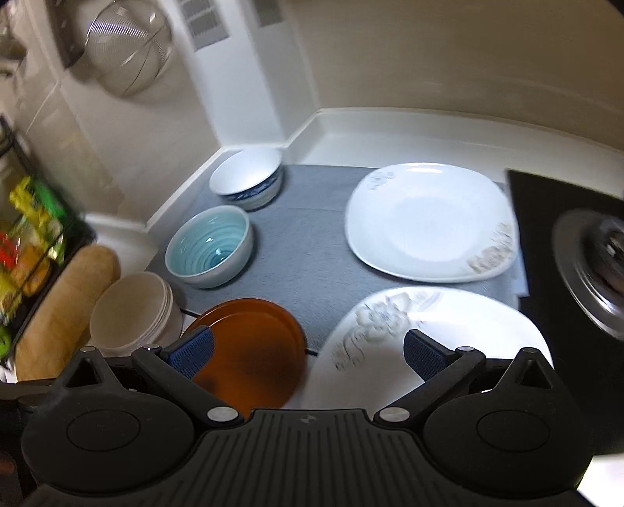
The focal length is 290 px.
How far off is the spot at [376, 91] from whoever took this picture, in centimeters? Answer: Roughly 45.8 centimetres.
Quick one: depth of the spot at [390, 64], in centimeters? Answer: Roughly 40.4 centimetres.
Which of these is closer to the viewer: the spot at [270, 160] or the spot at [390, 328]? Answer: The spot at [390, 328].
In terms of distance from the camera, by what margin does the spot at [85, 252] exceed the spot at [301, 293], in centimeters? Answer: Roughly 18.2 centimetres.
Depth reading at the spot at [468, 182], in centimeters? Answer: Roughly 33.9 centimetres.
